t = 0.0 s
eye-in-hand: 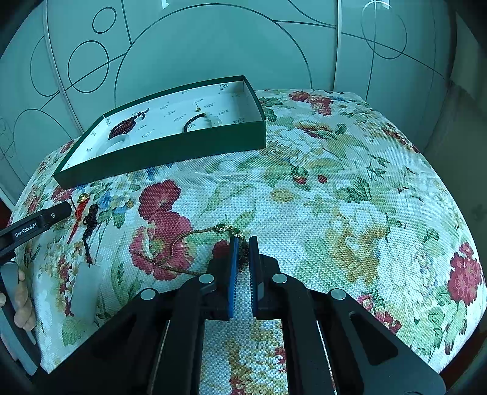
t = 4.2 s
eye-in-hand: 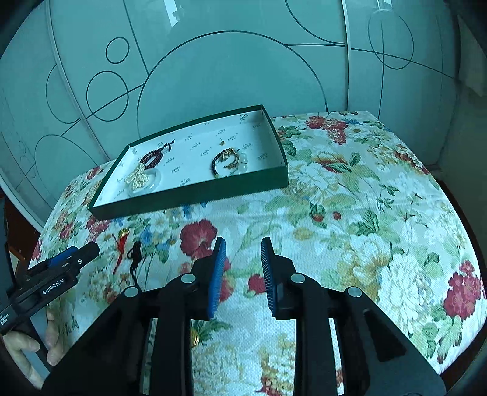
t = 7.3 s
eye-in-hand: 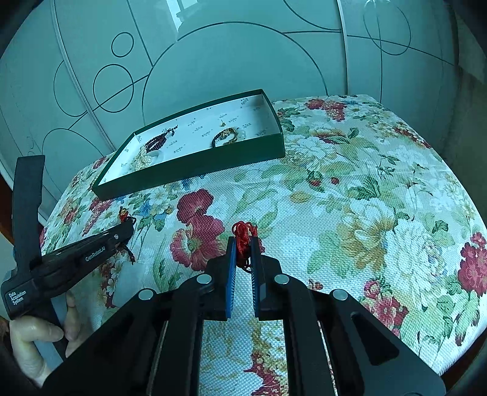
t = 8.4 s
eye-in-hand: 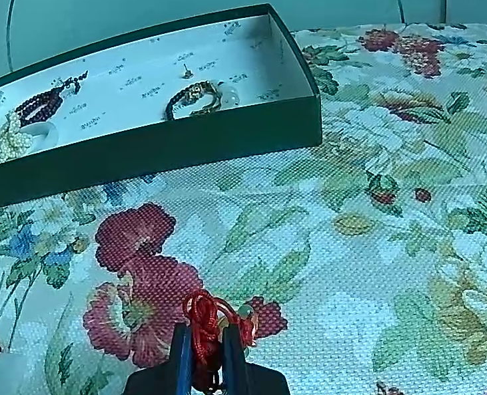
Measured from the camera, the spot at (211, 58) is 38 cm away.
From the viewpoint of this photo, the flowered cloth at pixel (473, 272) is 17 cm away.
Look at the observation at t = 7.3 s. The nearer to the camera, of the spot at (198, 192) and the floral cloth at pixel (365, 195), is the floral cloth at pixel (365, 195).
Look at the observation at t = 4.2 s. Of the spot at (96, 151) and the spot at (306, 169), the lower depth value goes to the spot at (306, 169).
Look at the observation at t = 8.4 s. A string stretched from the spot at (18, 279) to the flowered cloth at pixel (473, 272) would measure 24 cm.
